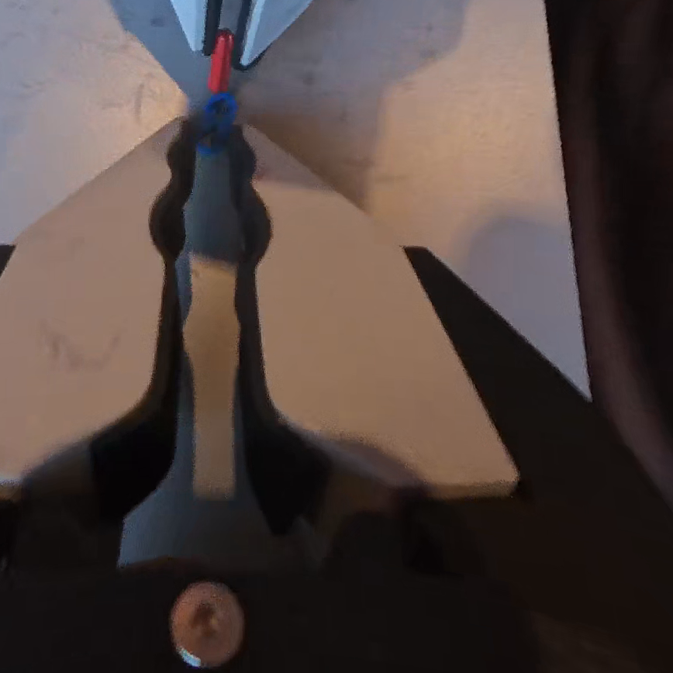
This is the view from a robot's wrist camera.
Is the gap between the camera and the surface at [662, 617] smaller than 43 mm? no
Which is closest to the camera between the surface at [487, 329] and the surface at [637, 16]? Reply in plain English. Comparing the surface at [487, 329] and the surface at [637, 16], the smaller distance from the camera belongs to the surface at [487, 329].
Which would the camera see as farther away: the surface at [332, 206] or the surface at [55, 191]? Reply in plain English. Of the surface at [332, 206] and the surface at [55, 191], the one sitting further away is the surface at [55, 191].
distance from the surface at [662, 617] to the surface at [487, 329]? Reply in plain English. The distance from the surface at [662, 617] to the surface at [487, 329] is 33 mm.
For this image, determine the depth of the surface at [91, 77]. Reply in plain English. In this image, the depth of the surface at [91, 77] is roughly 137 mm.
Straight-line distance, the surface at [91, 77] to the surface at [55, 191]? Reply in plain English. The surface at [55, 191] lies at a distance from the surface at [91, 77] of about 30 mm.
Give me the depth of the surface at [214, 548]. Reply in plain English. Looking through the camera, the surface at [214, 548] is about 148 mm away.
Distance between the surface at [637, 16] and the surface at [332, 206] please
Reply in plain English. A straight line from the surface at [637, 16] to the surface at [332, 206] would be 151 mm long.
